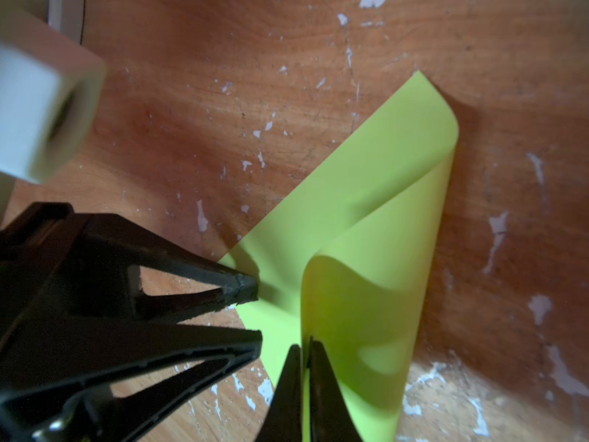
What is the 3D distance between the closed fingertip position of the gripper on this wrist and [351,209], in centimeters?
5.9

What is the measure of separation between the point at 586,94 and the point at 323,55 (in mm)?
91

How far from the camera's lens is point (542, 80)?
74mm

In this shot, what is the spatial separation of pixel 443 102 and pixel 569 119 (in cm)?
3.6

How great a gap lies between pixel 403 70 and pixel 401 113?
15 millimetres

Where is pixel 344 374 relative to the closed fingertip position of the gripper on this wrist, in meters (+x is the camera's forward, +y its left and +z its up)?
(0.017, -0.018, -0.017)

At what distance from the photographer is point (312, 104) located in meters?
0.115

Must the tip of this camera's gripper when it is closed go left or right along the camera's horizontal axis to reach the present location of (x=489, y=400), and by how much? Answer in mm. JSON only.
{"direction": "right", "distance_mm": 69}

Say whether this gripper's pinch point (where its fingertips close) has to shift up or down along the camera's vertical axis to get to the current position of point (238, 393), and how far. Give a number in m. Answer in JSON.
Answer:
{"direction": "down", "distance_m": 0.055}

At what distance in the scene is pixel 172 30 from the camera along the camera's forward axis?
0.517ft

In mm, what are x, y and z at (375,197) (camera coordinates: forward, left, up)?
(104, -35, 10)

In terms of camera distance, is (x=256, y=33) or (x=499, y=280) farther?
(x=256, y=33)

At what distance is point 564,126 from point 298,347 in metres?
0.110

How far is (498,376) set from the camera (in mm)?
90

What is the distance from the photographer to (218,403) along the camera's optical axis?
175mm

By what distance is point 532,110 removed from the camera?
7.6 cm

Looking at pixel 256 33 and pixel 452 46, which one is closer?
pixel 452 46

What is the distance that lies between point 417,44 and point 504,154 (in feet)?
0.161

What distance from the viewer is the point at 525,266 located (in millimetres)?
82

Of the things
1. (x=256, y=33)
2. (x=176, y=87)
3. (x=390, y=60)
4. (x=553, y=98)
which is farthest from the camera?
(x=176, y=87)

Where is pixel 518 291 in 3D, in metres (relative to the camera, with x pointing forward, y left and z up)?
(0.084, -0.079, -0.023)

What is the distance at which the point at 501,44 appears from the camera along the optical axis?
0.078 meters

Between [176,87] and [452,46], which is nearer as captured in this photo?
[452,46]

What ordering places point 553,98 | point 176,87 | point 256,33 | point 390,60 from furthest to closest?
1. point 176,87
2. point 256,33
3. point 390,60
4. point 553,98

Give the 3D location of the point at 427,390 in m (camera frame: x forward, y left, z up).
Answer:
(0.103, -0.056, -0.067)

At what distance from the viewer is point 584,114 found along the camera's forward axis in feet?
0.231
